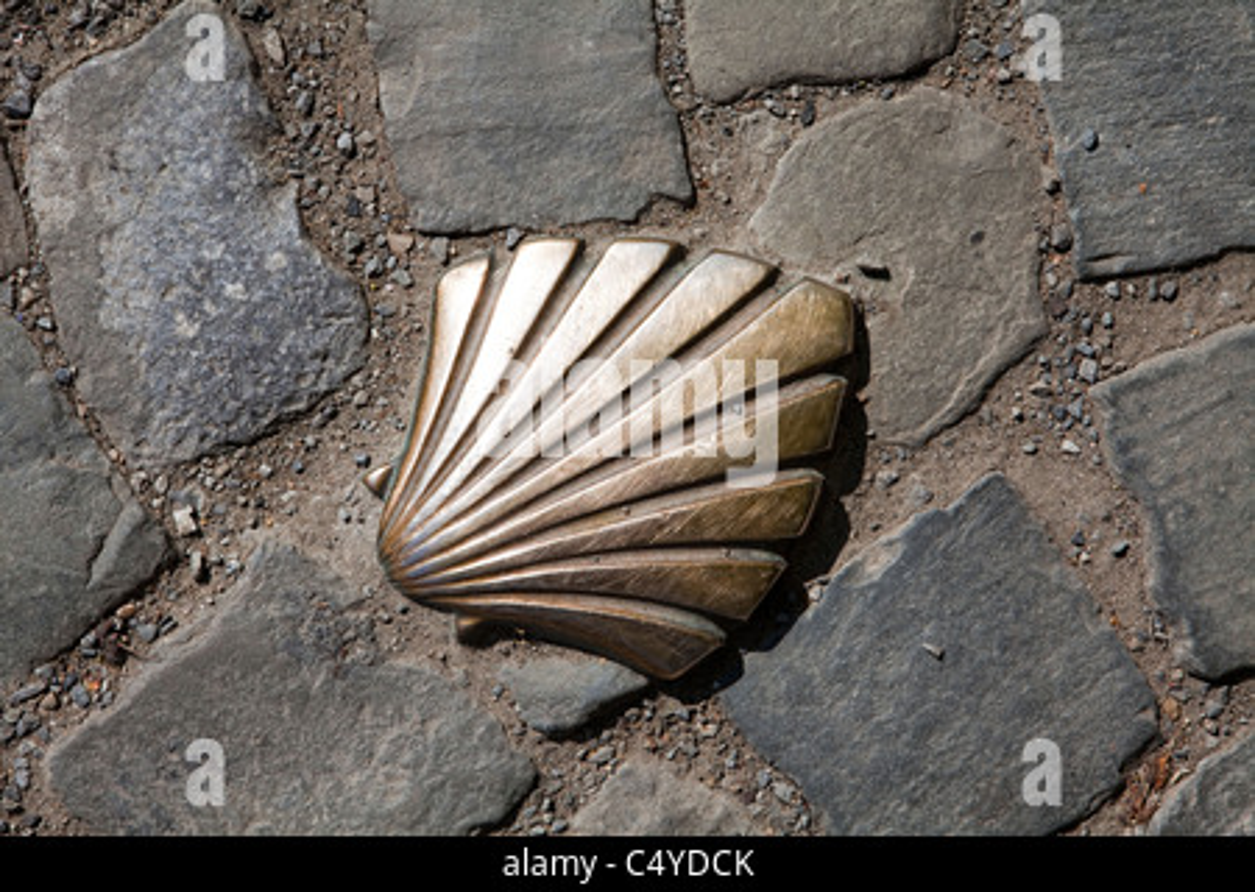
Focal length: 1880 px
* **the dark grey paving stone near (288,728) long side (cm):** 10.5
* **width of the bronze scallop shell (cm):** 11.8
